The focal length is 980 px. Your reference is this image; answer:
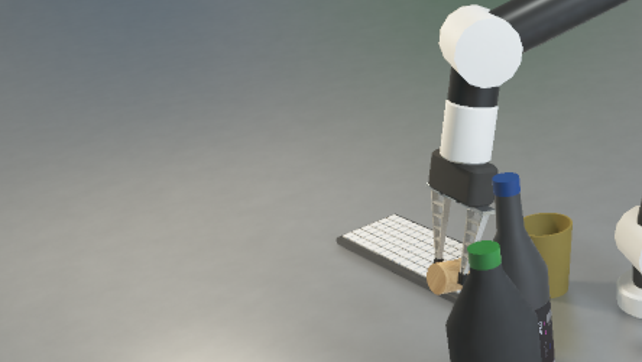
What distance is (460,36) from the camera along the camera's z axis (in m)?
1.15

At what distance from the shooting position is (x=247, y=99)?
272.1 centimetres

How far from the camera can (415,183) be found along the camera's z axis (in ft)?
6.33

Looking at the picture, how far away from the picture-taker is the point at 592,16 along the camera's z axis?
1.18 meters

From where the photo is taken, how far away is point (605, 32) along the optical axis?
9.148 ft

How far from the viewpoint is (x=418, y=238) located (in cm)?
164.4
